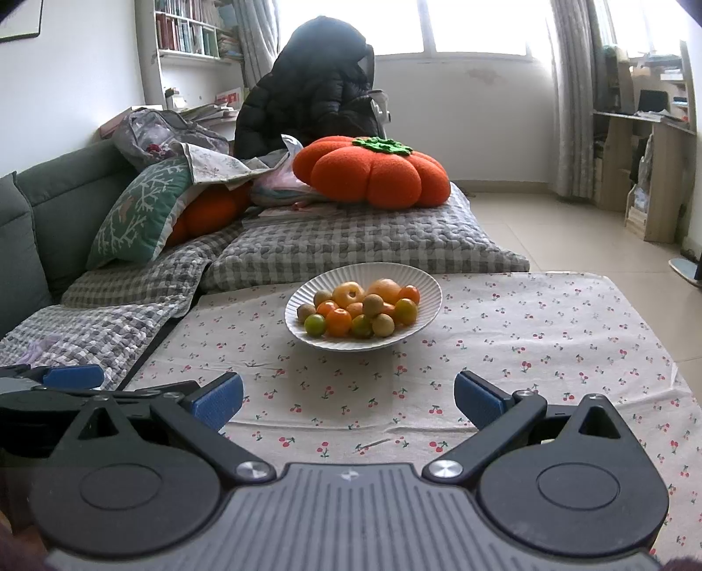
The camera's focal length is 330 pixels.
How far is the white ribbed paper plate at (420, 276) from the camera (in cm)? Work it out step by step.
Actual span ~ 21.2 cm
Opposite edges: (285, 317), (441, 296)
Span in the image = sqrt((441 - 285)**2 + (317 - 296)**2) = 157 px
Distance from the camera = focal length * actual span / span in the image = 330 * 21.2 / 157 = 44.6 cm
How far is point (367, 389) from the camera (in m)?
0.358
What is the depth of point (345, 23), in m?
1.153
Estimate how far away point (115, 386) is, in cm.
38.2
